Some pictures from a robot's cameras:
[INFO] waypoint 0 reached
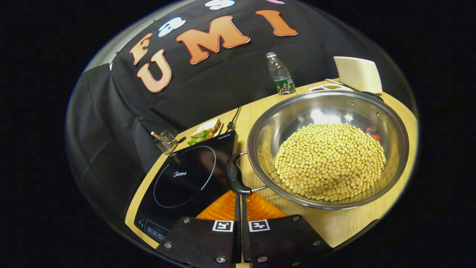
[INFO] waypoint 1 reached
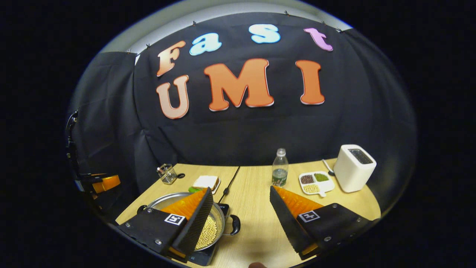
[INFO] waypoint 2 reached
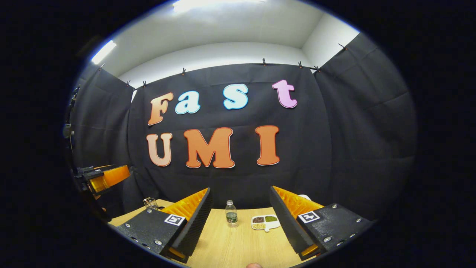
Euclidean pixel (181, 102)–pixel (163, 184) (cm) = 78.5
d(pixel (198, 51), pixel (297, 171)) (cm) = 183.3
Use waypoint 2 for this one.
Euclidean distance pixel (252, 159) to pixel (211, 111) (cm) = 46.9
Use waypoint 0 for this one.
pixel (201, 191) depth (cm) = 16.5
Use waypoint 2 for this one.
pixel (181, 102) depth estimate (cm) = 83.8
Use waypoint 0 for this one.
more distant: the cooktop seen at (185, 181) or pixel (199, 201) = cooktop seen at (185, 181)
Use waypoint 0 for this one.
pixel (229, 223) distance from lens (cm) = 6.2
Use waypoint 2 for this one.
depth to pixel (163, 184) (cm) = 78.3
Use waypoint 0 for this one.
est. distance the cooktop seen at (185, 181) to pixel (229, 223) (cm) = 16.9
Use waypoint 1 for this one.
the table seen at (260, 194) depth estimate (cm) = 44.0
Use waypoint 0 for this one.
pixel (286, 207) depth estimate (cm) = 12.9
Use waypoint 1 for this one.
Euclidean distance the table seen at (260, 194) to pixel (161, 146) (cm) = 81.7
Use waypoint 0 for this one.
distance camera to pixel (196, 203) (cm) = 14.7
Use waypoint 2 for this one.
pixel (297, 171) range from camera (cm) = 74.2
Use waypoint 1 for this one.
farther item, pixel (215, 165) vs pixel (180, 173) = pixel (215, 165)
